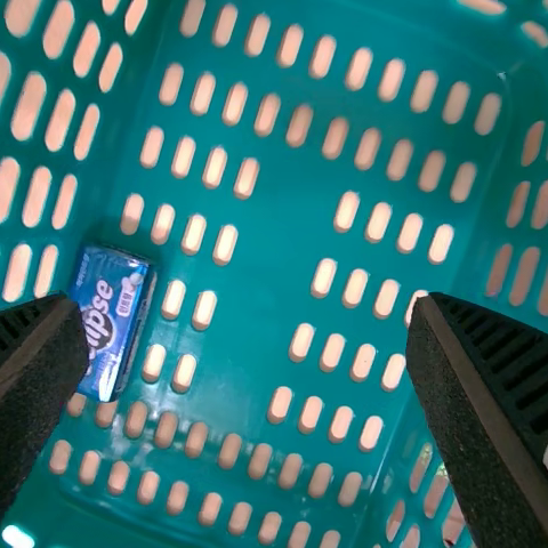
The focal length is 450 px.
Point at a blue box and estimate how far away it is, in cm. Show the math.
Pixel: (113, 312)
Edges: (82, 393), (122, 251)
Apparent span = √((122 − 82)² + (393 − 251)²) = 148 px
True span ≈ 7.7 cm
Distance = focal length × true span ÷ apparent span = 450 × 7.7 ÷ 148 = 23.4 cm
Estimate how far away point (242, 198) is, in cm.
23.8
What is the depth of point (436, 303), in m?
0.108
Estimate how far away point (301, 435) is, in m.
0.249
